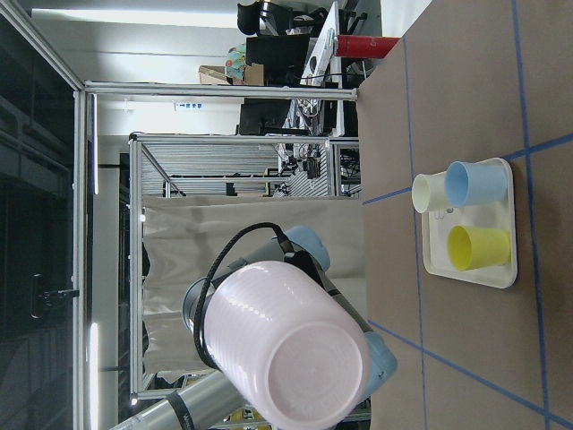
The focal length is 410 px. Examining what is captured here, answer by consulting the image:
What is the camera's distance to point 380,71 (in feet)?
4.038

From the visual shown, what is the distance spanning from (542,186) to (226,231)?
4.765ft

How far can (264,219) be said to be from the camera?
1.924 meters

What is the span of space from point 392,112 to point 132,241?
126.3 cm

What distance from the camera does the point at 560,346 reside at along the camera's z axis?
58.2cm

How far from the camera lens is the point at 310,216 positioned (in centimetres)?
195.4

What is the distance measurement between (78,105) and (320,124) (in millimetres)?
1233

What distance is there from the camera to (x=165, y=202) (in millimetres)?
1871

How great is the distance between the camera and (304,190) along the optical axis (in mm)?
2562

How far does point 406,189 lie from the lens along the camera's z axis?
1073 mm

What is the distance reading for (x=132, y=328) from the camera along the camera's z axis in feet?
5.961

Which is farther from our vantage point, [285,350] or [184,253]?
[184,253]

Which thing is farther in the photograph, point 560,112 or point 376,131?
point 376,131

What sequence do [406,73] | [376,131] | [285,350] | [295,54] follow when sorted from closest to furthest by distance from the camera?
[285,350] < [406,73] < [376,131] < [295,54]

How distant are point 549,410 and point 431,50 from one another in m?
0.732

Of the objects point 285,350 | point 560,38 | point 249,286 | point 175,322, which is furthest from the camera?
point 175,322

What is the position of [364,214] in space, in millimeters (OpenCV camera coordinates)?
(260, 3, 1395)

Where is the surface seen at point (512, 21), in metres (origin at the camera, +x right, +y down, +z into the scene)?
(0.363, -0.311, 0.665)

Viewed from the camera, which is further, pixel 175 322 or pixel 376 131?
pixel 175 322

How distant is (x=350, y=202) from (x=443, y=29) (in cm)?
115.8

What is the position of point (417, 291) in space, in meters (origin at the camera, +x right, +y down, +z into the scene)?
(0.321, 0.192, 1.021)

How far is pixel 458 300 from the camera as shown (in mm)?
840

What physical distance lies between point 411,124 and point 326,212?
37.92 inches
